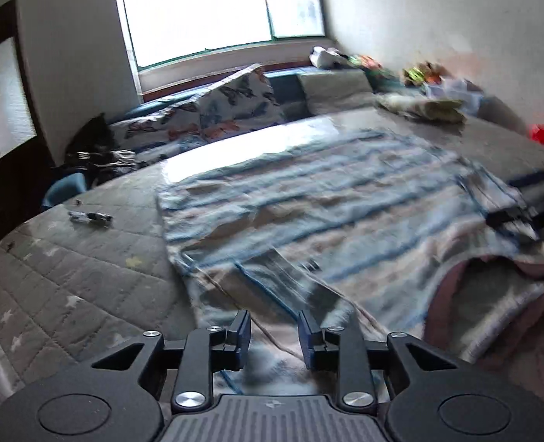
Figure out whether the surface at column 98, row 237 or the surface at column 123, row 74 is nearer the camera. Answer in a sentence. The surface at column 98, row 237 sits closer.
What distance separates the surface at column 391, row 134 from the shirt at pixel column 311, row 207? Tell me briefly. Approximately 279 millimeters.
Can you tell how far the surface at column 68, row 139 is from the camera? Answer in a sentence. It's roughly 1670 millimeters from the lens.
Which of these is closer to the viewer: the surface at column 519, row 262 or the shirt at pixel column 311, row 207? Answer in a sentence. I'd say the surface at column 519, row 262.
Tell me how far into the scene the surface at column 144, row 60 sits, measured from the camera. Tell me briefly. Maybe 2297 millimeters.
